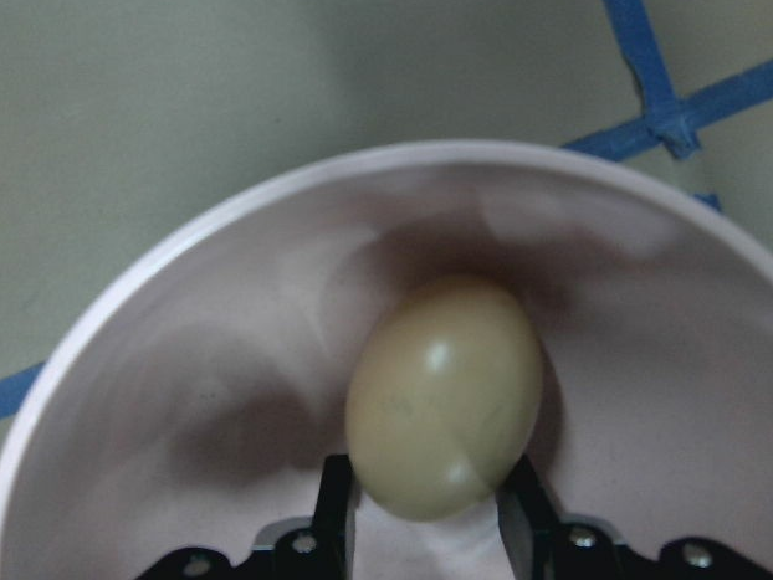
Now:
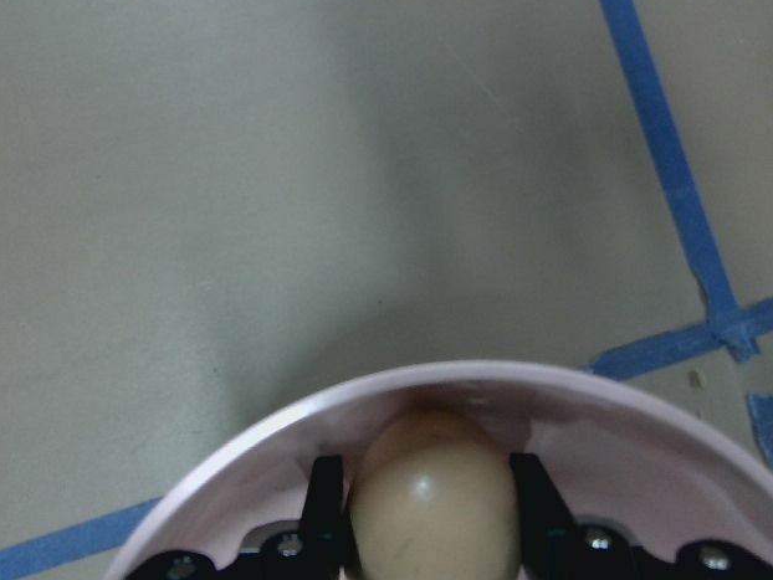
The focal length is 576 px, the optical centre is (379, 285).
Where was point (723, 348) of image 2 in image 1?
[661, 145]
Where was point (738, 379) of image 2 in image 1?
[678, 178]
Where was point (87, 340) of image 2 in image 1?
out of view
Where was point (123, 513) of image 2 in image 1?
[22, 375]
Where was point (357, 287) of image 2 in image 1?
[250, 105]
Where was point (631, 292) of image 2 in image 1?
[559, 89]
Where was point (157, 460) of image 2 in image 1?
[50, 316]
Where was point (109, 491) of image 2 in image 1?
[3, 353]
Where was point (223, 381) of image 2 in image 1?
[111, 224]
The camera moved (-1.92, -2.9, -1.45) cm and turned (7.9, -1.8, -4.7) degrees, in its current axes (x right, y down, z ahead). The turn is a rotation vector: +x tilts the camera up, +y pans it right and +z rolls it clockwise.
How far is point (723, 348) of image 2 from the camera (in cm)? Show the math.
Same point in image 1: (661, 145)
Lens distortion: small
Without the rotation = (661, 145) rotated by (-7.9, 1.8, 4.7) degrees = (685, 249)
Shift in y = 249 − 348 = -99 px
Pixels from centre = 249 − 285 = -36 px
Depth = (focal length × move down − pixels from centre × move ahead) ÷ shift = (576 × (-2.9) − (-36) × (-1.45)) ÷ (-99) = (-1670.4 − 52.2) ÷ (-99) = -1722.6 ÷ (-99) = 17.4 cm
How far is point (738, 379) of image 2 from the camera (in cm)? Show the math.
Same point in image 1: (678, 178)
Lens distortion: small
Without the rotation = (678, 178) rotated by (-7.9, 1.8, 4.7) degrees = (702, 283)
Shift in y = 283 − 379 = -96 px
Pixels from centre = 283 − 285 = -2 px
Depth = (focal length × move down − pixels from centre × move ahead) ÷ shift = (576 × (-2.9) − (-2) × (-1.45)) ÷ (-96) = (-1670.4 − 2.9) ÷ (-96) = -1673.3 ÷ (-96) = 17.4 cm
